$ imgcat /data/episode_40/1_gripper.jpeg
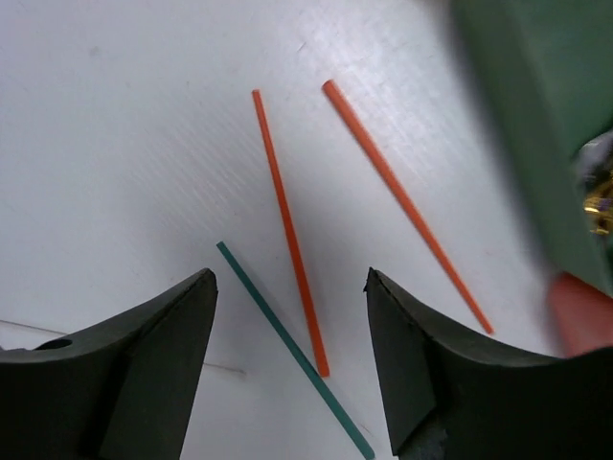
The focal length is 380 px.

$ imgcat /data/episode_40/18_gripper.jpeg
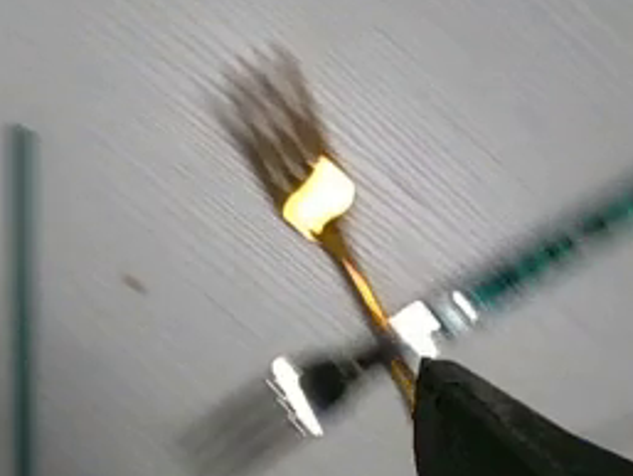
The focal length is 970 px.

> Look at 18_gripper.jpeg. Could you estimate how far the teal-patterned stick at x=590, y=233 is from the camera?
361 millimetres.
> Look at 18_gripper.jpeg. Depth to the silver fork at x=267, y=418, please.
339 millimetres.
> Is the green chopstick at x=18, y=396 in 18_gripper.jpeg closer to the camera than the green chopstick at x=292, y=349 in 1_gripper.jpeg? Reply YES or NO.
NO.
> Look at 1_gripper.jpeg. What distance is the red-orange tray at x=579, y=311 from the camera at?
203 millimetres.
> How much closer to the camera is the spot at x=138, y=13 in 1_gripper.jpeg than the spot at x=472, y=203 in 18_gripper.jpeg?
143 millimetres.
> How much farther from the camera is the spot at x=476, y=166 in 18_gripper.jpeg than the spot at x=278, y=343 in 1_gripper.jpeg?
99 millimetres.
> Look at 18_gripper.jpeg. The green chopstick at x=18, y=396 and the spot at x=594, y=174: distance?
219 millimetres.
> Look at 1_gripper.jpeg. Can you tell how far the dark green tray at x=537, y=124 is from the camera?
174 millimetres.
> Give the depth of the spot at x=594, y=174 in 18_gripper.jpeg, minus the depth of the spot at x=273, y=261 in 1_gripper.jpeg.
121 millimetres.
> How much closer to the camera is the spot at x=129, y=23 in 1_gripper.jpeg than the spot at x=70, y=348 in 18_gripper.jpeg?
114 millimetres.
